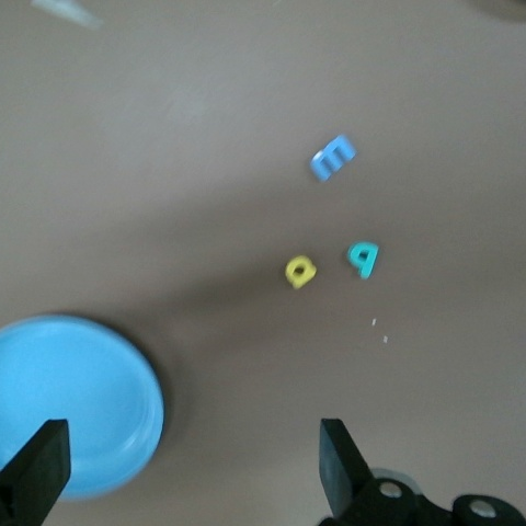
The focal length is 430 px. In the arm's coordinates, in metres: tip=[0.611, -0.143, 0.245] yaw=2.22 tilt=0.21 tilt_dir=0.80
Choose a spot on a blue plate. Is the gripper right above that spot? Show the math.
Blue plate: at (60, 400)
Going straight down, the gripper lands at: (202, 256)
Gap right in the image ≈ -0.149 m
Gap up in the image ≈ -0.144 m
Image right, in the arm's axes = (cos(yaw), sin(yaw)) = (cos(2.22), sin(2.22)) = (-0.605, 0.797)
Image up, in the arm's axes = (-sin(yaw), cos(yaw)) = (-0.797, -0.605)
Move = gap right · image right + gap up · image up = -0.149 · (-0.605, 0.797) + (-0.144) · (-0.797, -0.605) = (0.205, -0.032) m
Goal = tip + move = (0.611, -0.143) + (0.205, -0.032) = (0.816, -0.175) m
Length of the move = √(0.205² + (-0.032)²) = 0.207 m
Lined up (within 0.02 m)? 0.207 ≥ 0.02, so no
